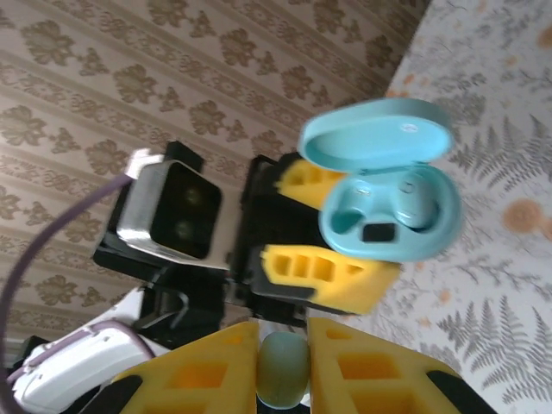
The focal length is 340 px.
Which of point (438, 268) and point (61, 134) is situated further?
point (61, 134)

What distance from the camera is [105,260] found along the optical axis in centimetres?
24.2

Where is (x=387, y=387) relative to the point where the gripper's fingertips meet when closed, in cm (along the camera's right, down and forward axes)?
(1.8, -0.4, -3.5)

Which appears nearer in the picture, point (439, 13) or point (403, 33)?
point (439, 13)

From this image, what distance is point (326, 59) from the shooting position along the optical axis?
688mm

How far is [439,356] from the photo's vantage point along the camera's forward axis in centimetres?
40.6

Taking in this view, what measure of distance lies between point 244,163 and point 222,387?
0.657m

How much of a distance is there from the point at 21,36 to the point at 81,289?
45.6cm

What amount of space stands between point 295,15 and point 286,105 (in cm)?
16.8

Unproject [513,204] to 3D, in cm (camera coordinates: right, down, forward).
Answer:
(27.5, -0.2, 39.0)

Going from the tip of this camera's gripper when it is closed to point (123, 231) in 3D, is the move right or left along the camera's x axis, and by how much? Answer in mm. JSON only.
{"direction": "left", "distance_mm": 75}

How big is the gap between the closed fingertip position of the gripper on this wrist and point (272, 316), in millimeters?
110

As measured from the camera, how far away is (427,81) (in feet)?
1.911

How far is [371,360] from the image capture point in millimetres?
71

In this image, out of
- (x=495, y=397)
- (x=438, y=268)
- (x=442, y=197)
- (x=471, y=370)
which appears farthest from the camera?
(x=438, y=268)

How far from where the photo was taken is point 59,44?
53.5 centimetres

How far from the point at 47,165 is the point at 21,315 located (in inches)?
12.04

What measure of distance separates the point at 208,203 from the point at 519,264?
1.184 feet

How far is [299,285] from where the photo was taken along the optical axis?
0.157 metres

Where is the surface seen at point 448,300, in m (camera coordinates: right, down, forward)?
(0.214, 0.118, 0.421)

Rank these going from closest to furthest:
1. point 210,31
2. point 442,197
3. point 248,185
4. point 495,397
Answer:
point 442,197 → point 248,185 → point 495,397 → point 210,31

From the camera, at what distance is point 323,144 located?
5.64 inches

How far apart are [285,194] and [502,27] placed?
0.510 m

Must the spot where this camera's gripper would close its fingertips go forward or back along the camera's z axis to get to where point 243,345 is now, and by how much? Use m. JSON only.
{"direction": "back", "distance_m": 0.019}

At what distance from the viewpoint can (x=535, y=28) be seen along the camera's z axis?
442mm

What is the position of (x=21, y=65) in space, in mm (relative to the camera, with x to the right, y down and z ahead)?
(-408, -223, 528)
